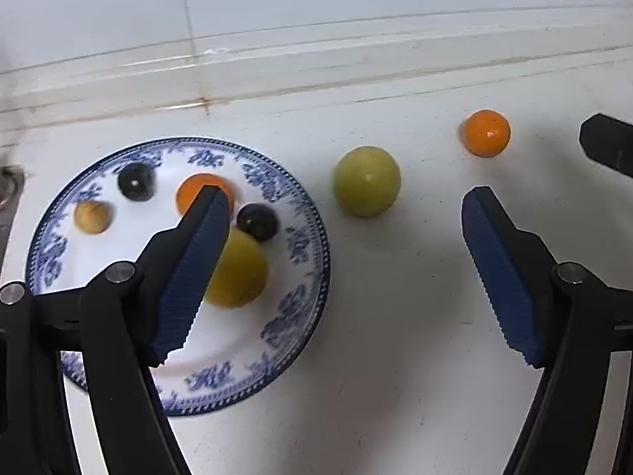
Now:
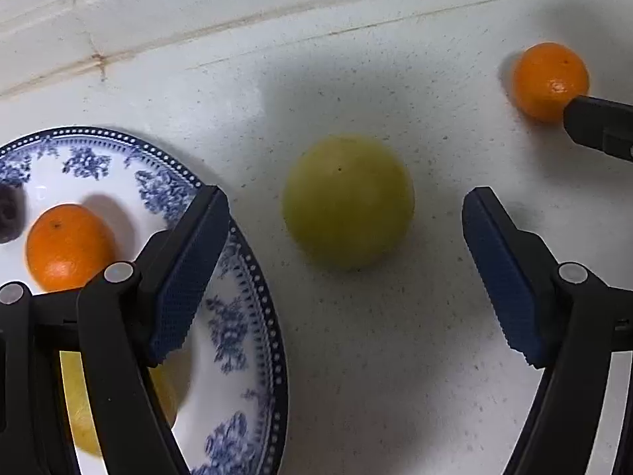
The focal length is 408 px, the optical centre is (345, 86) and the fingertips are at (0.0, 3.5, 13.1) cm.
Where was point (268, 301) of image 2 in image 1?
[322, 227]
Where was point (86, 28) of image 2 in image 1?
[199, 79]
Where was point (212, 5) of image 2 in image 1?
[286, 76]
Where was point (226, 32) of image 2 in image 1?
[293, 94]
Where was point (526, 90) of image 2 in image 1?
[471, 137]
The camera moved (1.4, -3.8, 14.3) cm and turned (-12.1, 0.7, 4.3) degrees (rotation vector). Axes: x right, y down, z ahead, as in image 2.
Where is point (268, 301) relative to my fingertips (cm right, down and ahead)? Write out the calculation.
Same point in image 1: (322, 227)
Lens distortion: too large to triangulate
Estimated depth ≈ 12.7 cm
Right of the camera ≈ -2.7 cm
Down from the camera ≈ 7.5 cm
Offset = (right, down, depth) - fingertips = (-2.7, 7.5, 12.7) - (0.0, 3.5, 13.1) = (-2.7, 4.0, -0.4) cm
Is that point where the fingertips would close? no
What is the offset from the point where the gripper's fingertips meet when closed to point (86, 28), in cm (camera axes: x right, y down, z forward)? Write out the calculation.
Same point in image 1: (199, 79)
Lens distortion: too large to triangulate
Estimated depth ≈ 20.5 cm
Right of the camera ≈ -15.3 cm
Down from the camera ≈ -3.5 cm
Offset = (right, down, depth) - fingertips = (-15.3, -3.5, 20.5) - (0.0, 3.5, 13.1) = (-15.3, -7.0, 7.4) cm
Is that point where the fingertips would close? no
